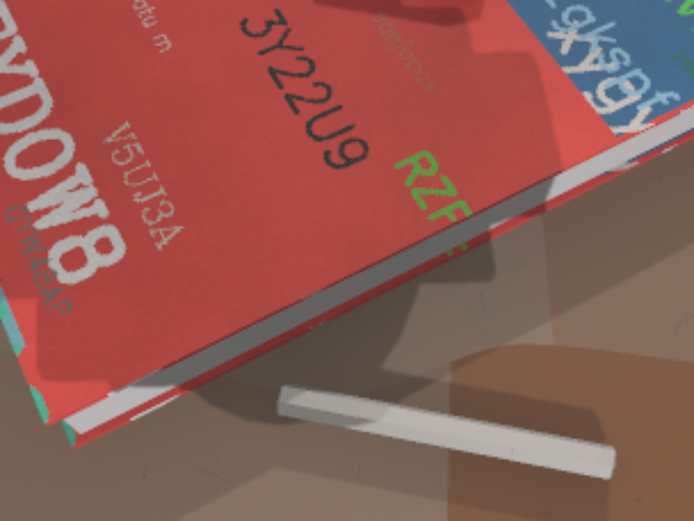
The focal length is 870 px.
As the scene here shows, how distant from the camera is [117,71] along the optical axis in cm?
17.2

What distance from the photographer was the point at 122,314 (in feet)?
0.482

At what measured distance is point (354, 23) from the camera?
0.175 m

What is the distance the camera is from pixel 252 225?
154mm

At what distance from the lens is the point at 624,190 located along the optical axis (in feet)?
0.551

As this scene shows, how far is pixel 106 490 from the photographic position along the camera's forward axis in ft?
0.479

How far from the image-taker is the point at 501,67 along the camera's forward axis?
16.8 centimetres

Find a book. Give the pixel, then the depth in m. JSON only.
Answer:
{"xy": [341, 106], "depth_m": 0.165}

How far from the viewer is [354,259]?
0.490 ft
